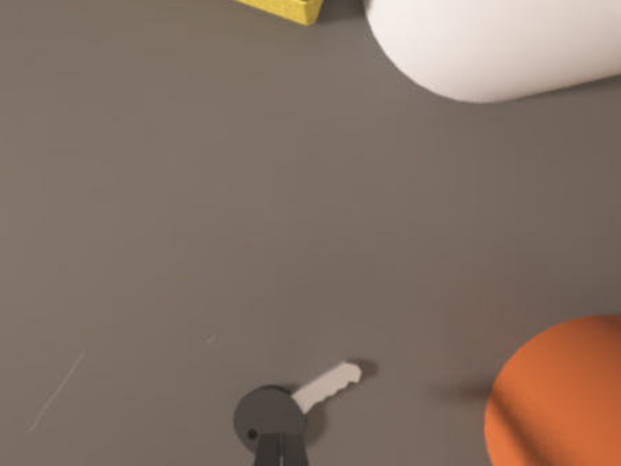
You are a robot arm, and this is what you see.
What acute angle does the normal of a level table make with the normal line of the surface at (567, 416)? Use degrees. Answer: 90
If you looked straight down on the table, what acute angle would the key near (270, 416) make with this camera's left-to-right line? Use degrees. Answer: 34
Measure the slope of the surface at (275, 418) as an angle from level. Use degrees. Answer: 0
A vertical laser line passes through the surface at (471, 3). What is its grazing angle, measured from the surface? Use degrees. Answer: 0
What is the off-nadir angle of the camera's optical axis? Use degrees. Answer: 9
